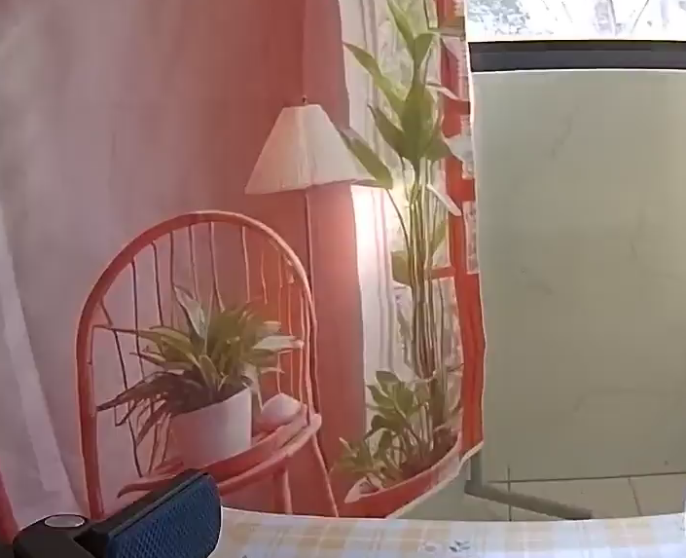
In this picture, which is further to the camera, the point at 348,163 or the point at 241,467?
the point at 348,163

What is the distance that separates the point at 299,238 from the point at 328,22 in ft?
1.095

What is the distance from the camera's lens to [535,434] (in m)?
1.648

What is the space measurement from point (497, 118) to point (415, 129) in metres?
0.343

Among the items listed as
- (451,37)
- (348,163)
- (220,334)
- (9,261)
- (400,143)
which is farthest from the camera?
(451,37)

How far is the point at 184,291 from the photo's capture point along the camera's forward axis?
920mm

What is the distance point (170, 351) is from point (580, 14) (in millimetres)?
1243

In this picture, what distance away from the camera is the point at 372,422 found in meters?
1.249

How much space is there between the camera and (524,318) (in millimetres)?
1604

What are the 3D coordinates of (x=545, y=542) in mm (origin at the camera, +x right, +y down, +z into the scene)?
(197, 264, 675)

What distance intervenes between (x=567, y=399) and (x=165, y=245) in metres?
1.090

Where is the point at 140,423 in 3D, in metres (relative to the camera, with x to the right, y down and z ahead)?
(-0.258, 0.177, 0.881)

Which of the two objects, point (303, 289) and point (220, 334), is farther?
point (303, 289)

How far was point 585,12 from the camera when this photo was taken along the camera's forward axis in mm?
1571

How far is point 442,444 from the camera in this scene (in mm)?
1390

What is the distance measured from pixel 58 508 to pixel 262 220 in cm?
47.3

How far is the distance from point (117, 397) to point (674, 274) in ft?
4.069

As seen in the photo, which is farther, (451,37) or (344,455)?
(451,37)

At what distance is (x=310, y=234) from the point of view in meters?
1.093

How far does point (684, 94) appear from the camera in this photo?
4.780ft

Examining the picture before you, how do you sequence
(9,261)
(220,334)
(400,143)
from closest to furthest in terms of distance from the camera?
(9,261) < (220,334) < (400,143)

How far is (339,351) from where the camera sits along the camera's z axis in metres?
1.164

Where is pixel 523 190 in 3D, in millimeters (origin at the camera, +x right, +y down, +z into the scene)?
(390, -196, 1554)
